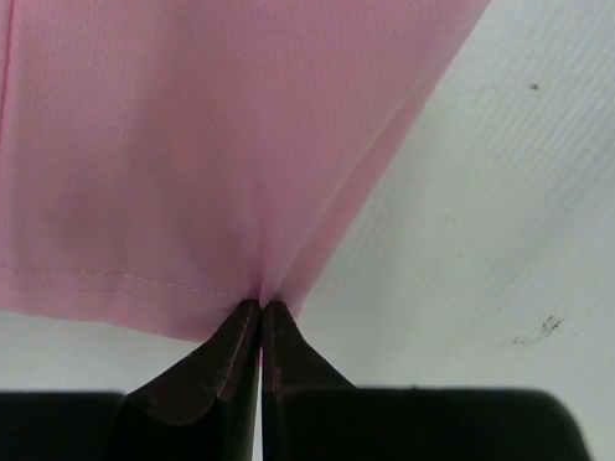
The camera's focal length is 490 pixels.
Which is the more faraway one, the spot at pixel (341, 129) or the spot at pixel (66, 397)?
spot at pixel (341, 129)

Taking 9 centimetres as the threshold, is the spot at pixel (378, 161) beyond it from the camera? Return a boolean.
true

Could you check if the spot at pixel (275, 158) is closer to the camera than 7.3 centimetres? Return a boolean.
false

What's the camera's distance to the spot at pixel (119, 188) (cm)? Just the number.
12.3

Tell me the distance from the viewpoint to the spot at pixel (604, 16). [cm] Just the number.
11.5

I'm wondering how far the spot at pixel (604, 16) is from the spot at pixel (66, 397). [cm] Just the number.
13.3

